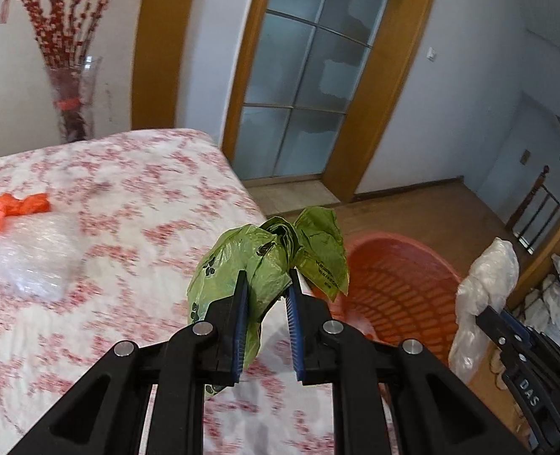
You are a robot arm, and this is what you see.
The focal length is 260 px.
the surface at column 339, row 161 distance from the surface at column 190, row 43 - 1.332 m.
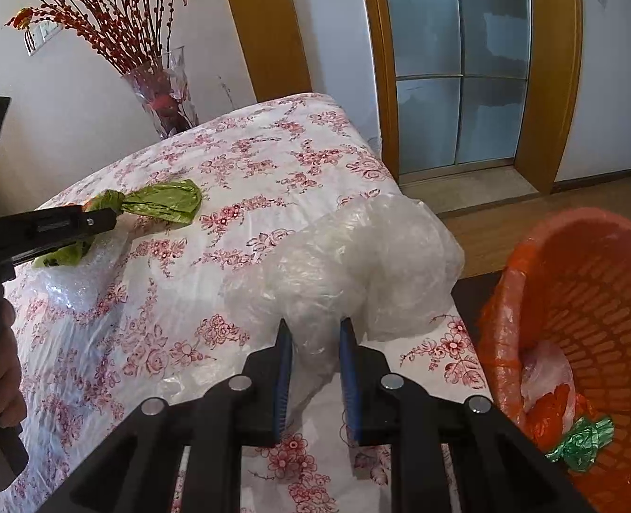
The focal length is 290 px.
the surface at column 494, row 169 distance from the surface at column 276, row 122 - 1.548 m.
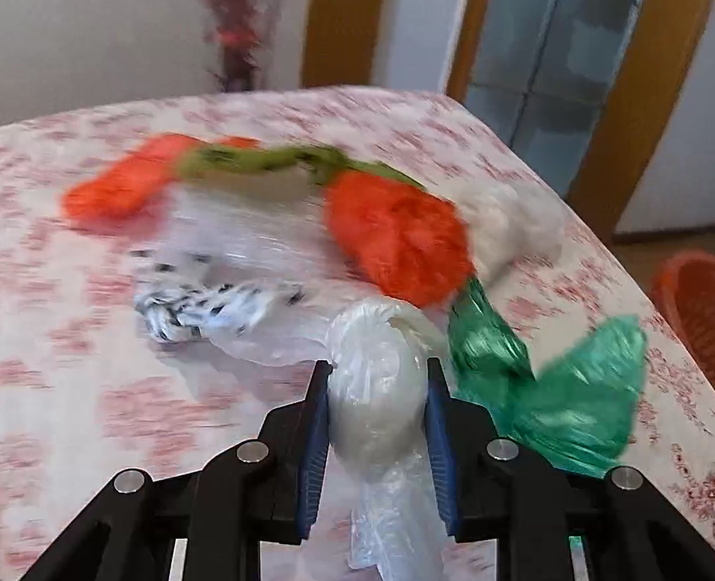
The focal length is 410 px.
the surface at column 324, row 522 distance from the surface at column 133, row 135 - 0.376 m.
